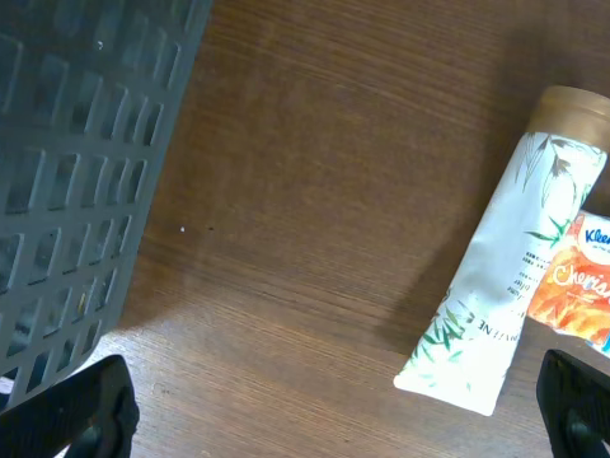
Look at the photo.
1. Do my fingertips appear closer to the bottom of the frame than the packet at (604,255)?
Yep
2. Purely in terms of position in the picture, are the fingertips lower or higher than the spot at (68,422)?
Higher
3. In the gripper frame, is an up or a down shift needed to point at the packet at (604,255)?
Down
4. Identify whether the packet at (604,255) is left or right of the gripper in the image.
right
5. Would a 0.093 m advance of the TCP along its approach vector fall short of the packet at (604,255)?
Yep
